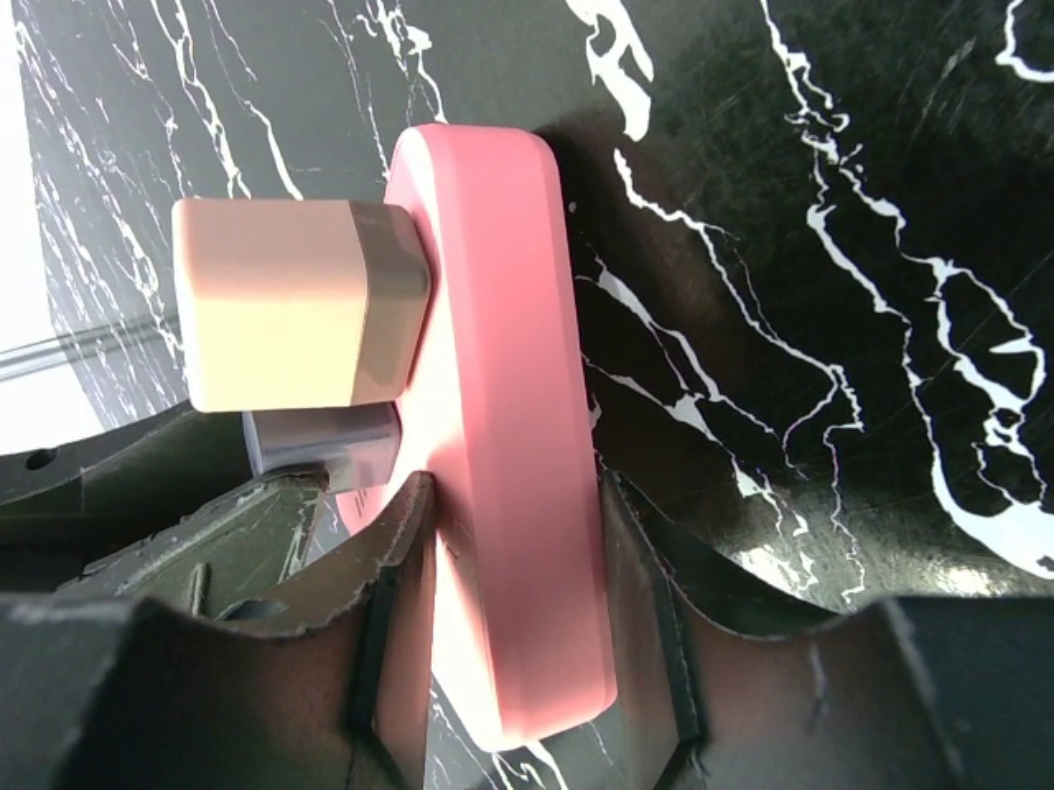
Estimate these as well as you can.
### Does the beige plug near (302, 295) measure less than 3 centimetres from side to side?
no

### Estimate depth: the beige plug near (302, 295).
I'd estimate 11.9 centimetres.

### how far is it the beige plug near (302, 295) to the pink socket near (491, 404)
The distance is about 4.1 centimetres.

